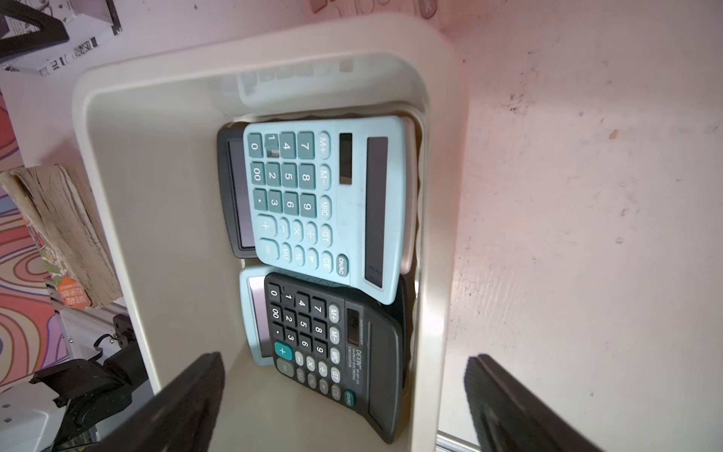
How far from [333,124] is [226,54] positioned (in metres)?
0.08

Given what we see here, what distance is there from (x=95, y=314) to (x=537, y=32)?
2.497 feet

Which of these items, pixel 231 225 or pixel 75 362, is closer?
pixel 231 225

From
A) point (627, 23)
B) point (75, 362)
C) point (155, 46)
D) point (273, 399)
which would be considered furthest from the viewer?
point (75, 362)

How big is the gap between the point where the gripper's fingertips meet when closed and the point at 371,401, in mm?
165

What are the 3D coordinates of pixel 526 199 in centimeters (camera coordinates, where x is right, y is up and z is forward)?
(15.0, 2.1, 21.3)

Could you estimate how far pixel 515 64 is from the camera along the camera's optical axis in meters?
0.19

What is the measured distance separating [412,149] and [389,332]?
0.13 m

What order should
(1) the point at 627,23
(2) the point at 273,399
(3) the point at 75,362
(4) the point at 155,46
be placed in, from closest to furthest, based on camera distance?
(1) the point at 627,23, (2) the point at 273,399, (4) the point at 155,46, (3) the point at 75,362

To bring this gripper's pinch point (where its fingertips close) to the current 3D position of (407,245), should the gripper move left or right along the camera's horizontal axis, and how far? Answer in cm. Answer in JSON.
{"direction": "right", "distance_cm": 4.0}

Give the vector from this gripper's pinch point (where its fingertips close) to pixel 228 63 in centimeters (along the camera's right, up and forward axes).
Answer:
(-5.3, 11.6, 1.5)

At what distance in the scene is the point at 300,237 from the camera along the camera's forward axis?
0.21 metres

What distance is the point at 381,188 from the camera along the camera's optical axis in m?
0.17

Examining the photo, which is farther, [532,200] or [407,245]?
[532,200]

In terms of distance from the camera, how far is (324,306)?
22.9 centimetres

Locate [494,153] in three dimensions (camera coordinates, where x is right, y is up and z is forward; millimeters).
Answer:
(122, 56, 212)

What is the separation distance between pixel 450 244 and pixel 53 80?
56.1 cm

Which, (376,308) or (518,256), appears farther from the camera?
(518,256)

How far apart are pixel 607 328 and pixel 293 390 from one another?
0.30m

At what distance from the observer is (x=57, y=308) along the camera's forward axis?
539mm

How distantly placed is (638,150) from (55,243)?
2.074 feet

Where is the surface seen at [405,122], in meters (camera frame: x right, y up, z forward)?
(0.035, 0.060, 0.157)

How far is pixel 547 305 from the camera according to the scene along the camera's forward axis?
9.07 inches

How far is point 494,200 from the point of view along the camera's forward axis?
0.22 m

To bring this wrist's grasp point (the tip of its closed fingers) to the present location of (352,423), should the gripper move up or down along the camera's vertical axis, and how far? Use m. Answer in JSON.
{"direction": "down", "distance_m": 0.127}

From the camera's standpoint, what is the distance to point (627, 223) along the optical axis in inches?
7.71

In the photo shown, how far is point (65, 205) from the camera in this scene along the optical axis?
0.35 metres
